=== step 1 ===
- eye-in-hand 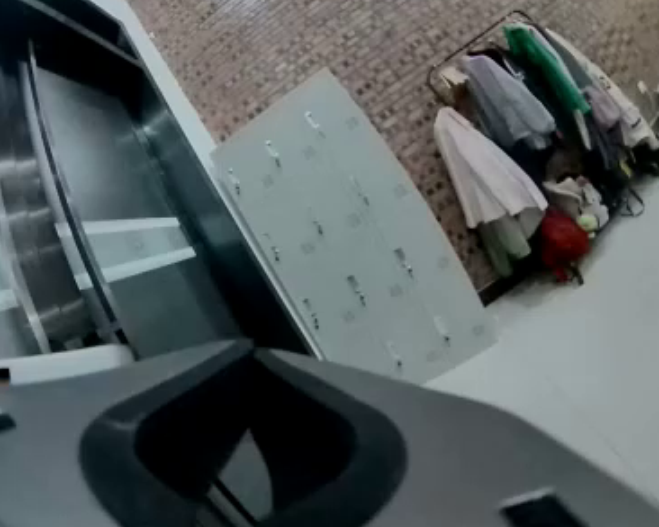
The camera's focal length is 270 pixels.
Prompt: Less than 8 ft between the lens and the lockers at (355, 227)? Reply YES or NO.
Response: YES

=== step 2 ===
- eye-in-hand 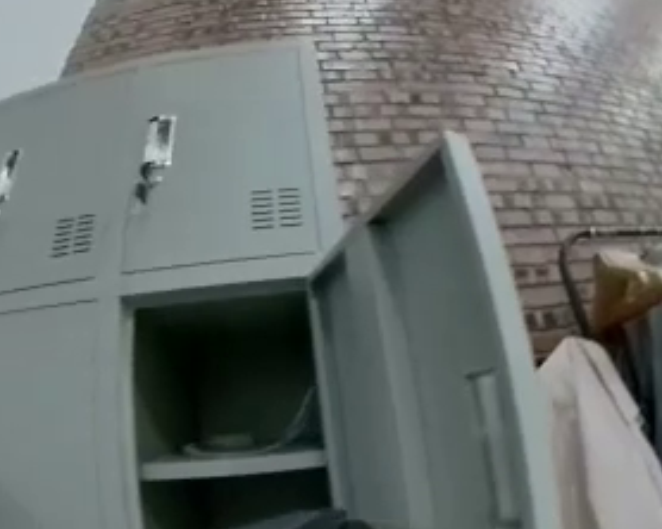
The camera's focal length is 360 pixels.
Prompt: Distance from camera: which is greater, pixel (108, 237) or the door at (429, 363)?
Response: Pixel (108, 237) is farther.

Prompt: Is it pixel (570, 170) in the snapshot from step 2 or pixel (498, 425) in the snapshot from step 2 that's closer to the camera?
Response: Pretty sure it's pixel (498, 425) in the snapshot from step 2.

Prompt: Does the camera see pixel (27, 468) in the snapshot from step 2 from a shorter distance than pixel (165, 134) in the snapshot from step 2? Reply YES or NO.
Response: YES

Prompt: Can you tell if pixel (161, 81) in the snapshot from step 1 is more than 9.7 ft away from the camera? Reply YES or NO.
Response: NO

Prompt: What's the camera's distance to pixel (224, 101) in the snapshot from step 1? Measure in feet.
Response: 5.8 ft from the camera.

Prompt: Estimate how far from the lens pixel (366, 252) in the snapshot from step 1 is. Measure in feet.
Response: Maybe 5.0 ft.

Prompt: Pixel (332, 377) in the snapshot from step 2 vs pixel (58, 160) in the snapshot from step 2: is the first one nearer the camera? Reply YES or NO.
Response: YES

